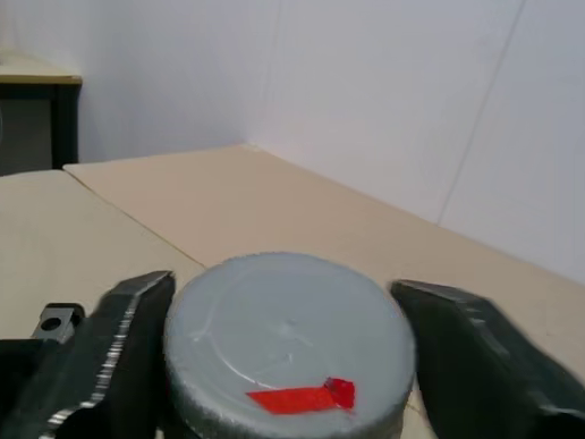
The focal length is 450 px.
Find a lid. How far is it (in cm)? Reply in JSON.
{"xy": [289, 340], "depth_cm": 7.6}
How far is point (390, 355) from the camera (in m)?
0.076
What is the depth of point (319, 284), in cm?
8.9
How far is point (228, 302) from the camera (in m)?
0.082
